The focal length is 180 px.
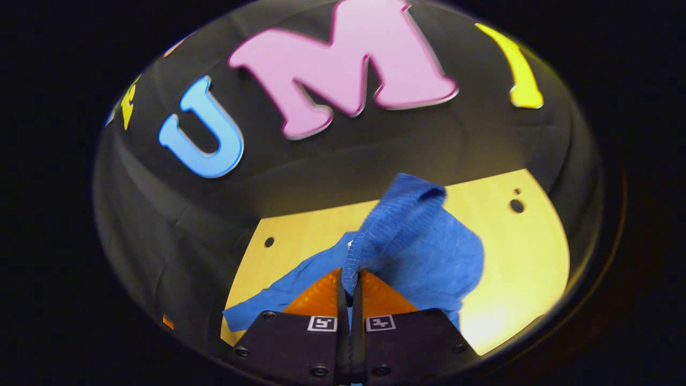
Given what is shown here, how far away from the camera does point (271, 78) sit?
0.729 ft

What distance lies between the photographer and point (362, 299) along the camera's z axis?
0.280 ft

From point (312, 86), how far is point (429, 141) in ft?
0.90

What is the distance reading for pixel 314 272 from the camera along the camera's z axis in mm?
422

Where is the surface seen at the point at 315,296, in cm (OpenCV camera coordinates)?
(-1.8, 7.0, 8.9)

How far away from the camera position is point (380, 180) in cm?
46.4

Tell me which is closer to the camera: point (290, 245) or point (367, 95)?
point (367, 95)

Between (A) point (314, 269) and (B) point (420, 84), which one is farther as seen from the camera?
(A) point (314, 269)

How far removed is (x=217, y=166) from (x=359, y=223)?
474mm

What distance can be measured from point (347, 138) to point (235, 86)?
0.937 ft

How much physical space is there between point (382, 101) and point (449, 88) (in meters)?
0.14

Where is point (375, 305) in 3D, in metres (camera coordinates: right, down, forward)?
(0.018, 0.069, 0.078)

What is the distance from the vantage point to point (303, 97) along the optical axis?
0.867 feet

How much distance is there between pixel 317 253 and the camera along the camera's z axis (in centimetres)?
48.2

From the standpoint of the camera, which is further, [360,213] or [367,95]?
[360,213]

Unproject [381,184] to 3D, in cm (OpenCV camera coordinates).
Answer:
(10.6, -4.3, 47.8)

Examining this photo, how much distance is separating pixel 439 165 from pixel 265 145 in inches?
17.38

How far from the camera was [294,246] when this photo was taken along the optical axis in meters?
0.54

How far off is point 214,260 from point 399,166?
88.5cm

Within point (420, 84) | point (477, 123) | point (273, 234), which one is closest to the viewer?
point (420, 84)

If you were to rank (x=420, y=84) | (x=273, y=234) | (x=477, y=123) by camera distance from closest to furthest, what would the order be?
(x=420, y=84), (x=477, y=123), (x=273, y=234)

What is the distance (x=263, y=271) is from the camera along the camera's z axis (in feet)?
1.64

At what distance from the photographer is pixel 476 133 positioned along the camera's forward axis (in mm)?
280
